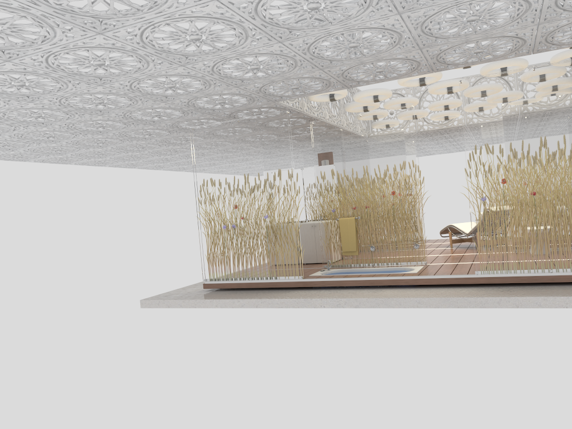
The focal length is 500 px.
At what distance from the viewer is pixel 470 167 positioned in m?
6.57

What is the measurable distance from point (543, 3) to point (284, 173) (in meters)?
4.11

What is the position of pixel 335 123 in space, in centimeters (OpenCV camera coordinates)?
(86, -157, 859)

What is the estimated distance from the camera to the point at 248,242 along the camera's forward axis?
7957mm

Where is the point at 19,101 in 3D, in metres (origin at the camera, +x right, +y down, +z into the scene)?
(-3.48, -1.48, 6.47)

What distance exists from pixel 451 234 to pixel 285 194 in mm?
4408

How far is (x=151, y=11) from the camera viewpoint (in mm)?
4052

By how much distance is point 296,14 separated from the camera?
14.4 feet

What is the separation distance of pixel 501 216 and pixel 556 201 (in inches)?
26.0

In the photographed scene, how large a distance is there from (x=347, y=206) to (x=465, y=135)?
2.55m

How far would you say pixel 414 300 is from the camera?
6266mm

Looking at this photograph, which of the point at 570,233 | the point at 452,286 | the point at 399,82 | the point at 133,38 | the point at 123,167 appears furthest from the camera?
the point at 123,167

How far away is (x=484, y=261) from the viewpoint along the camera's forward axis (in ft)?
21.5

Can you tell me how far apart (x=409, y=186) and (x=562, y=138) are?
2.48 meters

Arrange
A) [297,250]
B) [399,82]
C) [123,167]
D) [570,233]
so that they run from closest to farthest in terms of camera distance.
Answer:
[570,233], [297,250], [399,82], [123,167]

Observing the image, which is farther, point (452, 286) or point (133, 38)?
point (452, 286)

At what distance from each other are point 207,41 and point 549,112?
428cm

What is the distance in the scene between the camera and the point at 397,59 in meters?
6.04

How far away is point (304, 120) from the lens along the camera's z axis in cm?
962

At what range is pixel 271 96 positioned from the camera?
739 centimetres

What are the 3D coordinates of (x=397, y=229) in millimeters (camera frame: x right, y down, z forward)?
(1862, 246, 8234)

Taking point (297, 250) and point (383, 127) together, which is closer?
point (297, 250)
